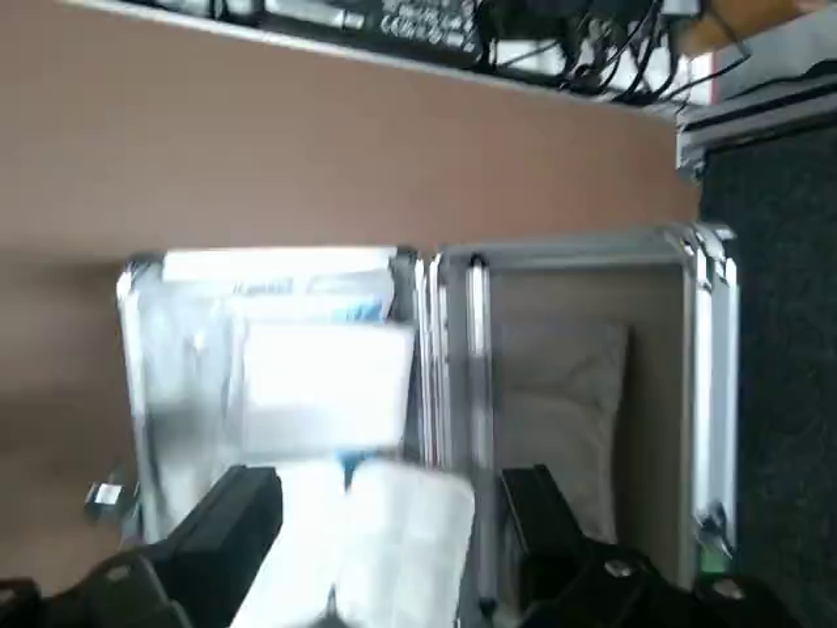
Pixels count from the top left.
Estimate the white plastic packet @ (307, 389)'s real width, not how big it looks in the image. 10 centimeters.
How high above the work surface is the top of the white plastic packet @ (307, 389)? 11 centimeters.
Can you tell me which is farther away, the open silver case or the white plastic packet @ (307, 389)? The white plastic packet.
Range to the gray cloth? 27 centimeters.
